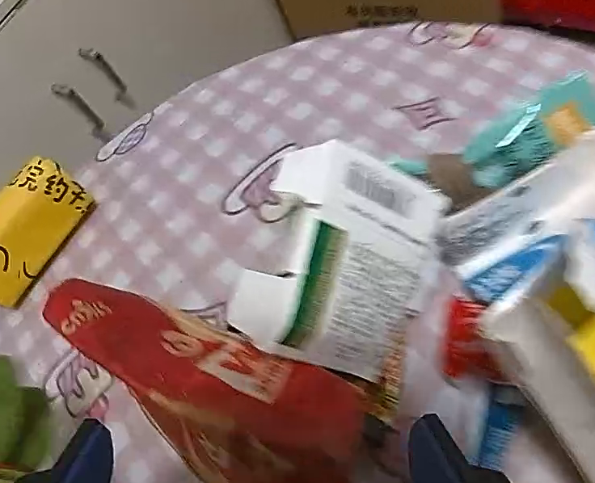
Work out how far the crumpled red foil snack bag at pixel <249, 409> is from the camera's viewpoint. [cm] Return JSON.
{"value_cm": 13.4}
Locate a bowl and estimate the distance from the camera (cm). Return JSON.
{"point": null, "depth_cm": null}
